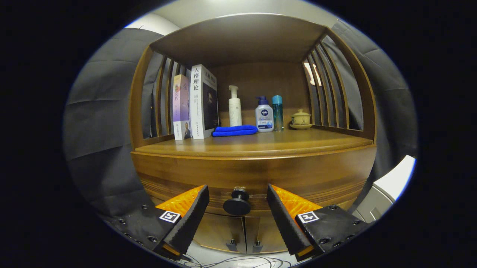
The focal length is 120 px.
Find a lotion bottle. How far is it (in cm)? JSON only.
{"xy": [264, 115], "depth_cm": 38.9}
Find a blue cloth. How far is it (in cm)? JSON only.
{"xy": [234, 131], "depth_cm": 35.9}
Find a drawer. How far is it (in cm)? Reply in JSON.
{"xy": [253, 178], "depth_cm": 16.4}
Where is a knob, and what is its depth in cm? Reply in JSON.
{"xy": [237, 203], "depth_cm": 13.3}
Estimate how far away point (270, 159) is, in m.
0.157
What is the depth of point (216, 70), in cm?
48.4
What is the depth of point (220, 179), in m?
0.172
